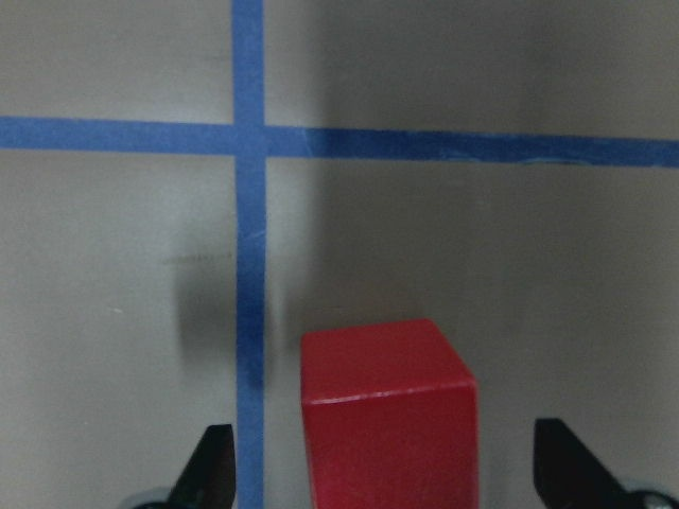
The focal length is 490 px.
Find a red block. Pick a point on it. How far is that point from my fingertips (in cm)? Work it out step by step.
Where the fingertips would meet: at (380, 432), depth ≈ 16.0 cm
Red block: at (389, 392), depth ≈ 14.0 cm
Forward = object depth − fingertip depth = 14.0 − 16.0 = -2.0 cm
Right of the fingertips ≈ 0.1 cm
Down from the fingertips ≈ -1.9 cm
Distance = √(forward² + right² + down²) = √((-2.0)² + 0.1² + (-1.9)²) = 2.8 cm
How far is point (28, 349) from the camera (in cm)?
18.0
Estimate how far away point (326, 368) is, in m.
0.156
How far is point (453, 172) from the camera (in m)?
0.178
